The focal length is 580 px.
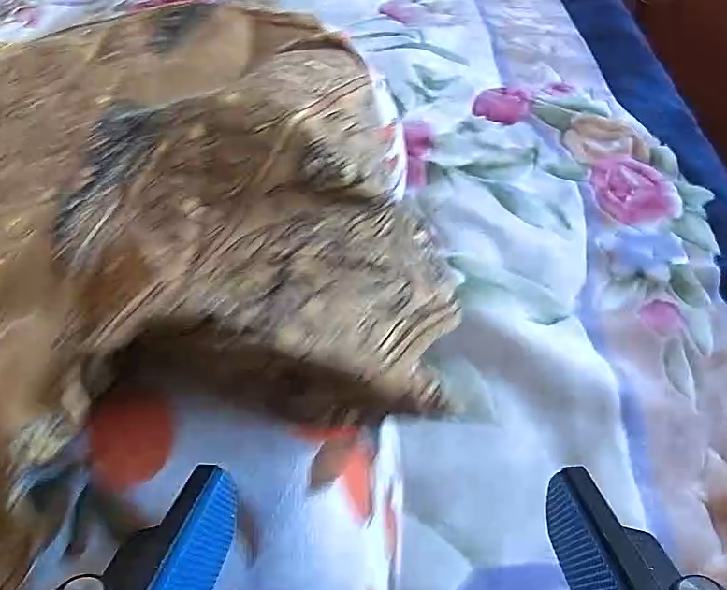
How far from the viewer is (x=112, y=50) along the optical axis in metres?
0.23

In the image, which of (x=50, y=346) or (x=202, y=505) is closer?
(x=202, y=505)

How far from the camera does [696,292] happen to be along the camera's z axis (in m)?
0.45

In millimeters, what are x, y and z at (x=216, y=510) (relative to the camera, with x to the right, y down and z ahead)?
(-28, 41, 103)

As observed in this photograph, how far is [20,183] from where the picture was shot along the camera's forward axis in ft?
0.59

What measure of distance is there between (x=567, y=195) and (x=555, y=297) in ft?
0.43

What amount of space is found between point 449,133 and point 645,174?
8.39 inches

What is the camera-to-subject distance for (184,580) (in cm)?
8.5

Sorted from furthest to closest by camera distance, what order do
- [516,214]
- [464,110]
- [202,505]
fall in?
1. [464,110]
2. [516,214]
3. [202,505]

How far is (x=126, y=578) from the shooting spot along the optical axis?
0.08 m

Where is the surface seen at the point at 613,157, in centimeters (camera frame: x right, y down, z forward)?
(26.6, -15.1, 56.9)

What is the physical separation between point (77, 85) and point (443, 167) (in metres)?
0.39

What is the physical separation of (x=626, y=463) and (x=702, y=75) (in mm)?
1263

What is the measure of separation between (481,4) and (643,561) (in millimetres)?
935

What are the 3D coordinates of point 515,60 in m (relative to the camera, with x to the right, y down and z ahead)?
(0.199, -0.318, 0.714)

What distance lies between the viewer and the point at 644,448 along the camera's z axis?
15.04 inches

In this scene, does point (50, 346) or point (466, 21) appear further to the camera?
point (466, 21)

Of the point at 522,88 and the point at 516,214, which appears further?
the point at 522,88

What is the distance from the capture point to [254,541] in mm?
120

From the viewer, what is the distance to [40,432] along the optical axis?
4.73 inches

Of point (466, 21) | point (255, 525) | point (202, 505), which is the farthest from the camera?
point (466, 21)

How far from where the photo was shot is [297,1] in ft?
2.68

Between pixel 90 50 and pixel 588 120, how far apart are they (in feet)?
1.80
